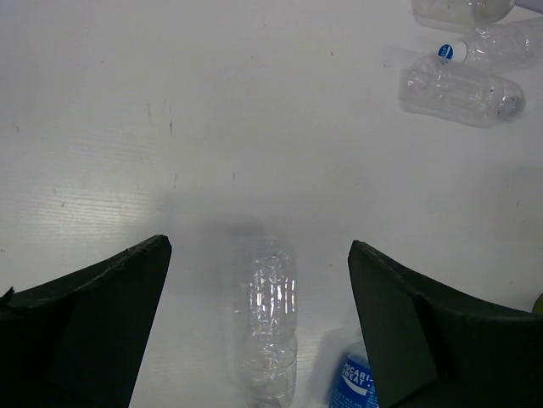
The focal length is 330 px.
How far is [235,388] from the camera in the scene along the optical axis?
1.218ft

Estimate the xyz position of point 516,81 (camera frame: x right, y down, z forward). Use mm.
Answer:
(390, -201, 526)

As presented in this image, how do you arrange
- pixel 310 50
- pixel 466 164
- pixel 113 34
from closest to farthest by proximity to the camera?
pixel 113 34, pixel 310 50, pixel 466 164

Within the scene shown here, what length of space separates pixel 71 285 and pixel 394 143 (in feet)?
1.421

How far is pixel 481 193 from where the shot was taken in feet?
1.631

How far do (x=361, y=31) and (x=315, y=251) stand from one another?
29.2 cm

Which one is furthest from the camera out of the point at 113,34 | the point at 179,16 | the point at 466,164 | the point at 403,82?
the point at 466,164

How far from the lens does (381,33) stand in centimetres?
44.4

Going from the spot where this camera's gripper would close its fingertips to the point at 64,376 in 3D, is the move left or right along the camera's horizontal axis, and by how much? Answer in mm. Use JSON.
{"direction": "left", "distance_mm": 42}

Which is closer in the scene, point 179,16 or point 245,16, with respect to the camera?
point 179,16

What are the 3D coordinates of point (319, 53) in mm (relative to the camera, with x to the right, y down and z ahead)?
(60, -191, 414)

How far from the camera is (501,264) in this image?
50.7 centimetres

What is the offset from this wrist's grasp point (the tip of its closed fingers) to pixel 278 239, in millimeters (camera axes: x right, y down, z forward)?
(14, 21, 242)

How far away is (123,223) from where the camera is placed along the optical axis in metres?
0.338

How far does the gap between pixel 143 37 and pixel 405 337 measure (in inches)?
14.85

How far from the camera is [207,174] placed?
0.366 meters

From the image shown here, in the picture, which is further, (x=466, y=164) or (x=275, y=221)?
(x=466, y=164)

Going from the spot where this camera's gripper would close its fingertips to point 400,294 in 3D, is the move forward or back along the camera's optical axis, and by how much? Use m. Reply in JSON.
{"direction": "back", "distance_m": 0.060}

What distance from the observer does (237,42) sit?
0.380m

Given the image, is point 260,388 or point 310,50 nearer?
point 260,388

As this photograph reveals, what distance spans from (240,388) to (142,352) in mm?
293

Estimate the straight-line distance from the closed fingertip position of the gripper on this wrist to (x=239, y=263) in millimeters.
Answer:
233

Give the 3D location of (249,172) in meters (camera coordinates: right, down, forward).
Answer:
(-0.026, -0.040, 0.382)

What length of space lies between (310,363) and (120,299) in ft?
1.151

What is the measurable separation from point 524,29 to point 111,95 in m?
0.605

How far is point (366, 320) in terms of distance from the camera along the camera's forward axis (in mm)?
122

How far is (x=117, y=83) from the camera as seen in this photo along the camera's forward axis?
0.339 m
